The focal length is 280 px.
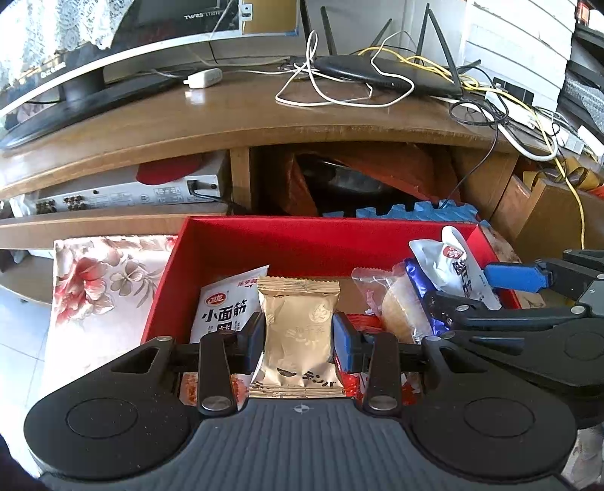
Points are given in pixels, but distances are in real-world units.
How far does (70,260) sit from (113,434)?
13.52 inches

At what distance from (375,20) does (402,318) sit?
2.058 ft

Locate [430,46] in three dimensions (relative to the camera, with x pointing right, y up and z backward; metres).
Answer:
(0.281, 0.453, -0.444)

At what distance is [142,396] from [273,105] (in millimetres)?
301

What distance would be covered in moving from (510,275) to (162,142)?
0.973 feet

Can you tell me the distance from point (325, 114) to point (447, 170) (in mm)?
328

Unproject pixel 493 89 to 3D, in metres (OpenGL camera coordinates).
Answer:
(0.319, 0.274, -0.326)

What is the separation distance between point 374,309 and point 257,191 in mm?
199

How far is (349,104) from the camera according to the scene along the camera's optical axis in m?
0.257

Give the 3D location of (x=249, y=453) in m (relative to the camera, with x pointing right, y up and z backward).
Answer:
(-0.010, -0.039, -0.045)

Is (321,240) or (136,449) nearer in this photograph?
(136,449)

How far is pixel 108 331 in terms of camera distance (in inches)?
8.69

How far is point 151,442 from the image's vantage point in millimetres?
42

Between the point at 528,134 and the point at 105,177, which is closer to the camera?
the point at 105,177

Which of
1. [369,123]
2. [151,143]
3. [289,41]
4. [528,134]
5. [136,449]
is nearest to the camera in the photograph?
[136,449]

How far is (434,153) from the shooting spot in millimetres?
473

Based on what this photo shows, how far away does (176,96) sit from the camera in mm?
332

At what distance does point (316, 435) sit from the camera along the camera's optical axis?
0.165 feet

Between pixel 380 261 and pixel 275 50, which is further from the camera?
pixel 275 50

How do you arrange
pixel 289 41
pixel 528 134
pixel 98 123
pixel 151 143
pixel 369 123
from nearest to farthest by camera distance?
pixel 151 143 → pixel 369 123 → pixel 98 123 → pixel 528 134 → pixel 289 41

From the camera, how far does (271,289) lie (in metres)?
0.159

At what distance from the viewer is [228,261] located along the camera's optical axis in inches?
9.96

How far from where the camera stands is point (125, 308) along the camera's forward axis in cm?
24.1
